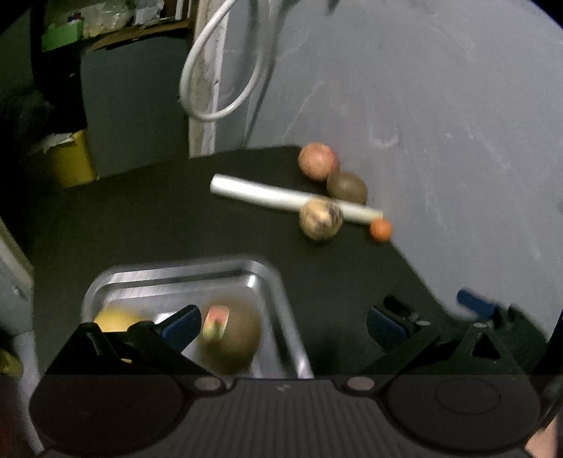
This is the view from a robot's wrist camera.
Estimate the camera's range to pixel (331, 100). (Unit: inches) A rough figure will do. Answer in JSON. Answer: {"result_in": 15}
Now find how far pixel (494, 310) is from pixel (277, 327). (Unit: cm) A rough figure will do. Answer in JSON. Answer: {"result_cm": 22}
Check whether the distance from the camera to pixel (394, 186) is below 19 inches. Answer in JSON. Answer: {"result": true}
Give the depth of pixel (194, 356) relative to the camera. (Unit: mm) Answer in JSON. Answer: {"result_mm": 211}
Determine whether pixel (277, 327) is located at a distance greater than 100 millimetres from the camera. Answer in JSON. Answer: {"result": true}
